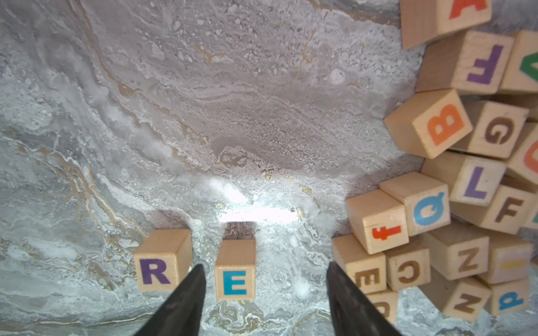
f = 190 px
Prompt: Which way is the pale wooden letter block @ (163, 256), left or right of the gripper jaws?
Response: left

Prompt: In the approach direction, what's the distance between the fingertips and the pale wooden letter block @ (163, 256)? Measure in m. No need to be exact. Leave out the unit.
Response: 0.03

